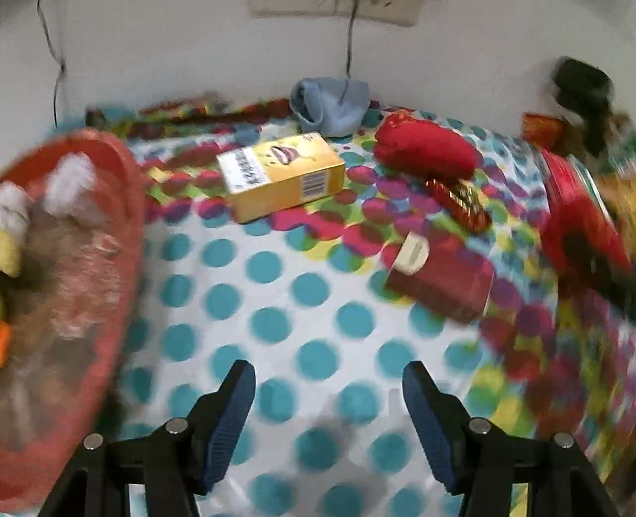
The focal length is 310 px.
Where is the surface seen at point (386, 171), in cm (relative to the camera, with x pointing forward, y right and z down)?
(26.2, 6.1, -8.0)

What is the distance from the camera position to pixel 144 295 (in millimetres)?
179

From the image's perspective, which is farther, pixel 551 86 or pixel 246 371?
pixel 551 86

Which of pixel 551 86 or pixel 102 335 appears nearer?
pixel 102 335

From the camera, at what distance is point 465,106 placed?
32.2 centimetres

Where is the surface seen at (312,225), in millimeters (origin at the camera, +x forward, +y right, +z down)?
(220, -4, -24)

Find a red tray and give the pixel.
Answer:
[128, 200]

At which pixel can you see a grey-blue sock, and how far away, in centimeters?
[331,101], 25.6 centimeters

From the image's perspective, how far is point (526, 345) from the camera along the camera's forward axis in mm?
166

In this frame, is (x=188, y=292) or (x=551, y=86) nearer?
(x=188, y=292)

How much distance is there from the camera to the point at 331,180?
22.5 cm

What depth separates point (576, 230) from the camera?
0.163m

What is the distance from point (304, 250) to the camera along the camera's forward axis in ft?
0.677

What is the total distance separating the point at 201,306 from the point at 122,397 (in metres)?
0.077

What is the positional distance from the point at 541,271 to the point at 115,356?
0.983ft

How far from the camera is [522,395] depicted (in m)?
0.145

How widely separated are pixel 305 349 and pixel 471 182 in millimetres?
226

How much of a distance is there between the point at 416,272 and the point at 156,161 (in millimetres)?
256

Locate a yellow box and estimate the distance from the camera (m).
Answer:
(284,175), 0.206 m

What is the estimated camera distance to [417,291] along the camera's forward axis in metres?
0.176

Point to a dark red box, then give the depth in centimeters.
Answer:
(440, 277), 16.6 centimeters
